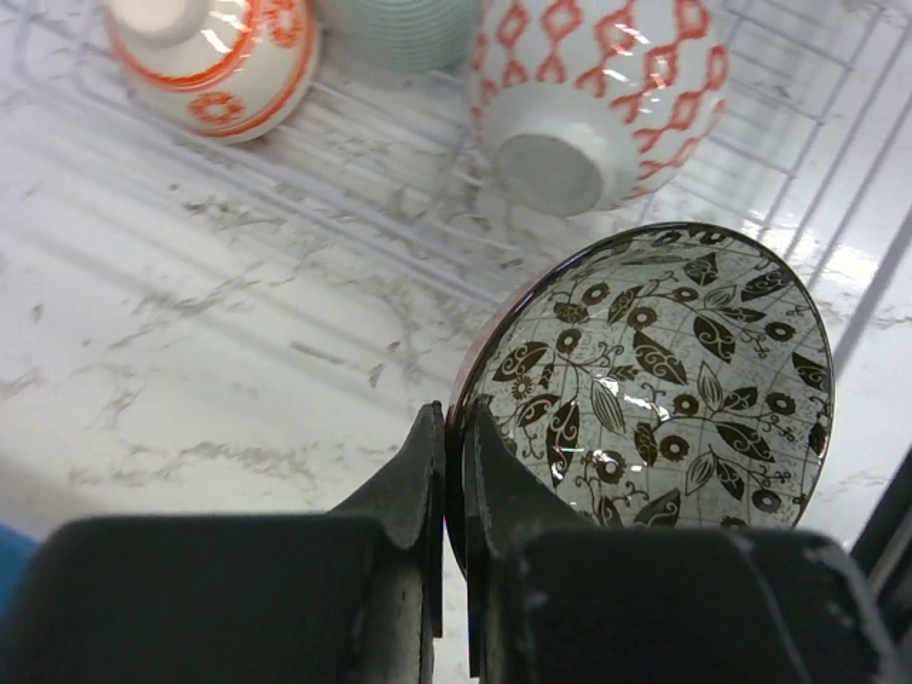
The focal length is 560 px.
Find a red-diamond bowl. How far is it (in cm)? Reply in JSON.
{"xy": [599, 93], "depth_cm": 20.4}
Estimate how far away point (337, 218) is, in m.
0.34
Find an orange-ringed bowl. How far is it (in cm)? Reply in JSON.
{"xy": [215, 49], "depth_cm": 26.7}
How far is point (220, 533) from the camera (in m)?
0.04
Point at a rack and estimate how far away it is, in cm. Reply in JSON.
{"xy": [358, 177], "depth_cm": 33.4}
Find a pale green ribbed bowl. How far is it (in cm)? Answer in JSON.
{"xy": [401, 29], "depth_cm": 27.1}
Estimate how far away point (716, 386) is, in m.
0.18
